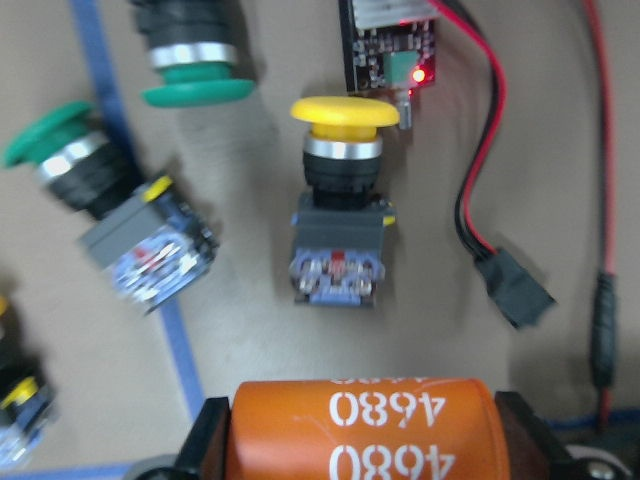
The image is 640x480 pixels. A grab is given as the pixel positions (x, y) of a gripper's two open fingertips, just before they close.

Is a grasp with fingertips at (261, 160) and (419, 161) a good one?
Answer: Yes

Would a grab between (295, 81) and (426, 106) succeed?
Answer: No

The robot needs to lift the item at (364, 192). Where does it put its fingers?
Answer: [[267, 196], [414, 201]]

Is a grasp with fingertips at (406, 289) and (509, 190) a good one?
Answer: No

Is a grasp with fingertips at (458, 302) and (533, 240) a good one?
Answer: Yes

